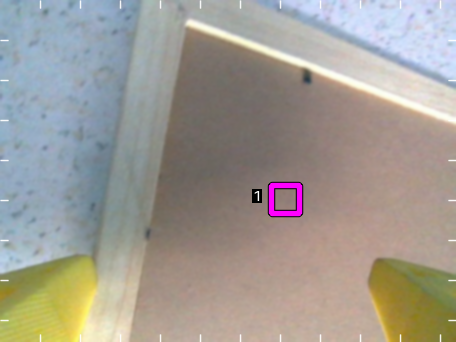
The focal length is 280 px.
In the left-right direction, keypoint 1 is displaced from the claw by 29 mm right.
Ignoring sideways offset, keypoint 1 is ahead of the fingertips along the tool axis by 63 mm.
